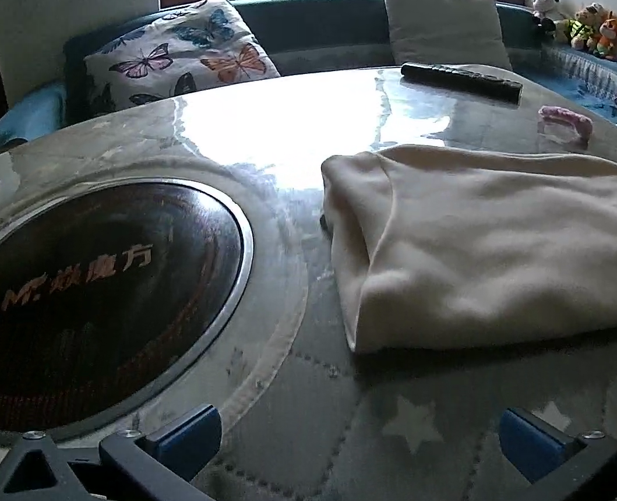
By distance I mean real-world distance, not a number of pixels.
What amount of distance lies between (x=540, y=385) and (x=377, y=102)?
374 millimetres

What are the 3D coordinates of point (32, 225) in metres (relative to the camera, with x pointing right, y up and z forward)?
(-0.231, 0.028, 0.310)

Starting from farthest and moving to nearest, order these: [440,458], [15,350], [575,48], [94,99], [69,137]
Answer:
[575,48] > [94,99] > [69,137] > [15,350] > [440,458]

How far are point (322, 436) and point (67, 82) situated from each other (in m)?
1.800

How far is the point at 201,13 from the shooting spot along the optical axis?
143.4cm

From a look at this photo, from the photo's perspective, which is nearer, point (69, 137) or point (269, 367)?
point (269, 367)

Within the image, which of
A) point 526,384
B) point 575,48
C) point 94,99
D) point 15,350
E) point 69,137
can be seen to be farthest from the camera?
point 575,48

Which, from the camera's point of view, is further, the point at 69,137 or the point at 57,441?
the point at 69,137

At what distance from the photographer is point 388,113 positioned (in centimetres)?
43.3

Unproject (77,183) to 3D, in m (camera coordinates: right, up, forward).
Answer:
(-0.213, 0.066, 0.356)

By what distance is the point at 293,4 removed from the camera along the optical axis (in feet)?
5.356

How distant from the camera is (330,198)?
0.252 meters

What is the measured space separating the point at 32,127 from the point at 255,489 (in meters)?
1.334

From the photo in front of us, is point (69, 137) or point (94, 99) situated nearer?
point (69, 137)

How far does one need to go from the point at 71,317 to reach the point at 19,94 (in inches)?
75.85

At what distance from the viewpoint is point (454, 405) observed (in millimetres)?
162

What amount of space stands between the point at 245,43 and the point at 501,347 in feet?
5.132

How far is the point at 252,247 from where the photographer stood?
255mm

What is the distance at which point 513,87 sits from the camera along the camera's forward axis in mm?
491

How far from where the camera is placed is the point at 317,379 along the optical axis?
0.585 feet

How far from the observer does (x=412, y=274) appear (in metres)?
0.184

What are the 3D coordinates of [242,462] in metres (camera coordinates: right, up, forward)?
(-0.027, -0.079, 0.149)

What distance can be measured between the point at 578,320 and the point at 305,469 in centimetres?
14.5
